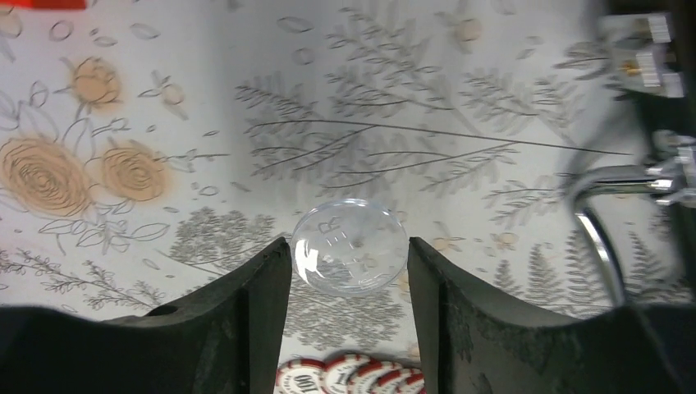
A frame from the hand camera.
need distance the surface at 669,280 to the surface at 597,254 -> Approx. 4.8 cm
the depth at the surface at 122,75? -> Approx. 13.8 cm
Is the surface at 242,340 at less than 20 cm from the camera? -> Yes
